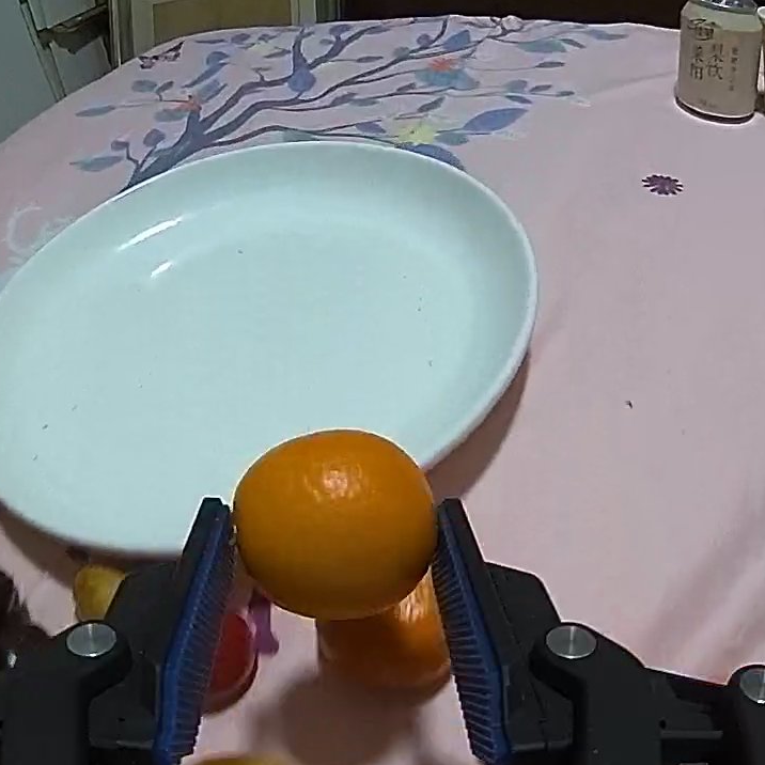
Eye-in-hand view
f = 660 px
### To touch the small red tomato at (237, 657), would the camera have to travel farther than the orange at (332, 512) is from it?
yes

### To centre the small red tomato at (237, 657) by extending the frame, which side should I extend, right or left?
left

### If you ran a tape measure from the lens to each object, which of the small red tomato at (237, 657) or the orange at (332, 512) would give the smaller reading?
the orange

